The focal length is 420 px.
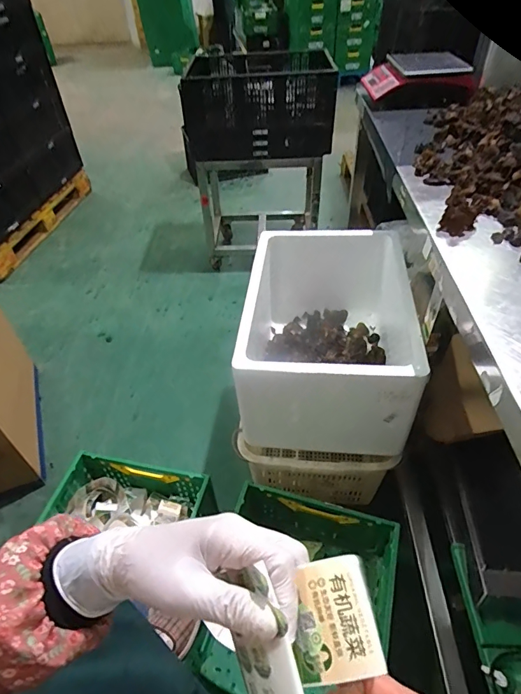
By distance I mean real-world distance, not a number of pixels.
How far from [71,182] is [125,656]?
2646 millimetres

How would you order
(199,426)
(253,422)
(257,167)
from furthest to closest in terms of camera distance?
(257,167), (199,426), (253,422)

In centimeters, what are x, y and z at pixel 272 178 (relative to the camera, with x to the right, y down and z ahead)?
(7.3, -108.8, 273.1)

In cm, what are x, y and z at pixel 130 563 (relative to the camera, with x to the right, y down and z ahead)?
(-8.1, 13.5, 25.3)

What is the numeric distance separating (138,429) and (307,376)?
0.869m

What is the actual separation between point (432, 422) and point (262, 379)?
46.3 centimetres

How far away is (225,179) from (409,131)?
156.4cm

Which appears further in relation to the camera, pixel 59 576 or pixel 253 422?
pixel 253 422

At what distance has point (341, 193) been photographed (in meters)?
2.684

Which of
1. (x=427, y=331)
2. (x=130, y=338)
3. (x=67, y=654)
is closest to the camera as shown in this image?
(x=67, y=654)

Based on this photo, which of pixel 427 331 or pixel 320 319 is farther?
pixel 320 319

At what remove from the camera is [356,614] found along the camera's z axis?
0.230 m

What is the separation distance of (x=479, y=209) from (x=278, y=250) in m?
0.565

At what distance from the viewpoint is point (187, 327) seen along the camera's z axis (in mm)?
1820

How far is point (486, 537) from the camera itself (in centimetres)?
84.8

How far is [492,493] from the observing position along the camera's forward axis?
87.6 cm

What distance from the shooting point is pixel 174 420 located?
5.016ft

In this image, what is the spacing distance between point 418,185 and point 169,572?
100.9cm

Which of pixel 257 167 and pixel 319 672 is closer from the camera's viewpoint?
pixel 319 672

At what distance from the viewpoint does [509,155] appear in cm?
92.7

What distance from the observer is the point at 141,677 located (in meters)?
0.459

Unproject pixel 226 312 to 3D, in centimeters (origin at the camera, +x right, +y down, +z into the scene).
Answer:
(-15.4, -15.2, 186.5)

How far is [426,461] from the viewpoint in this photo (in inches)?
45.62
